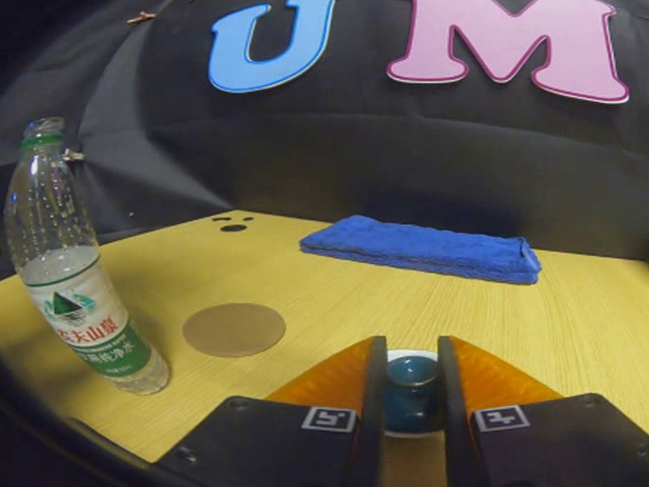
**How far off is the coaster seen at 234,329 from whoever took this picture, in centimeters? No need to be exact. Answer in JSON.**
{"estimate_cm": 27}

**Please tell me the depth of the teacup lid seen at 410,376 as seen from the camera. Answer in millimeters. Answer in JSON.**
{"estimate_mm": 109}

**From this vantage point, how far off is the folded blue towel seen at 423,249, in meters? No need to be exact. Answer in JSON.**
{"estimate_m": 0.41}

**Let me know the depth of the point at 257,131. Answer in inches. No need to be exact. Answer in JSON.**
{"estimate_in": 23}

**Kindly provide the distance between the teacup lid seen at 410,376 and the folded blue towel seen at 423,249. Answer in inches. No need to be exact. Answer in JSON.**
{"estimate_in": 13}

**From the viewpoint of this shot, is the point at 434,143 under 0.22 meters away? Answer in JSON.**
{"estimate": false}

